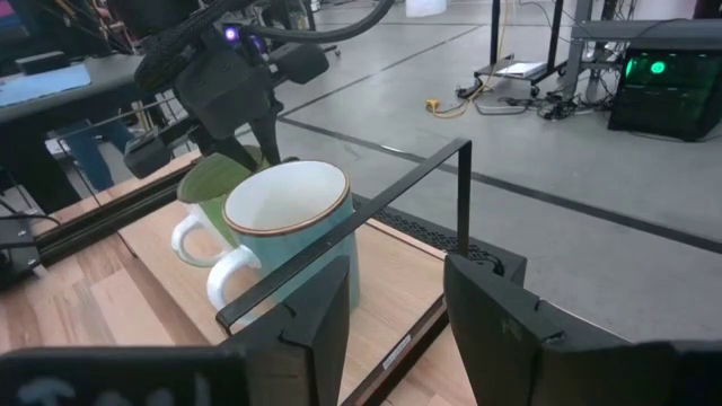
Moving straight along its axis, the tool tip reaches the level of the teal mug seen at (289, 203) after 16.7 cm.
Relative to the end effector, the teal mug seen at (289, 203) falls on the left.
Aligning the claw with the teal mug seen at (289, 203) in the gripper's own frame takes 6.8 cm to the left and 4.1 cm down.
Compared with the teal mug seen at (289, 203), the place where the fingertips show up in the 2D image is lower.
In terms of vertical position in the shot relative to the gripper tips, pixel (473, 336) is further down.
